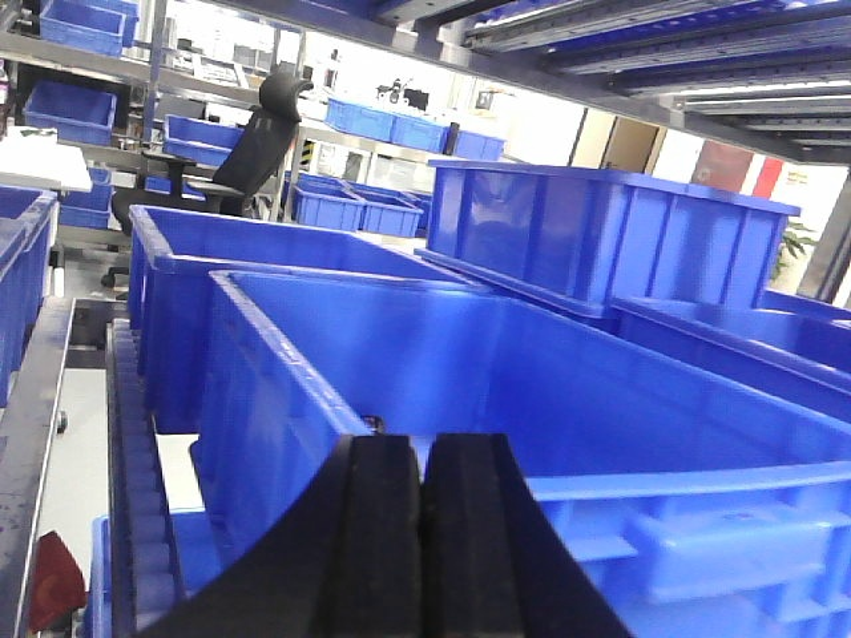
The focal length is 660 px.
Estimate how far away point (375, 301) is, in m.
0.62
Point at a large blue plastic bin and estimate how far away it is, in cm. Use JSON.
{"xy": [572, 239], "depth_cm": 79.4}
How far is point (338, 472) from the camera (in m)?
0.11
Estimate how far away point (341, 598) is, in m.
0.08
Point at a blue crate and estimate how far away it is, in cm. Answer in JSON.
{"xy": [178, 348], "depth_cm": 57.8}
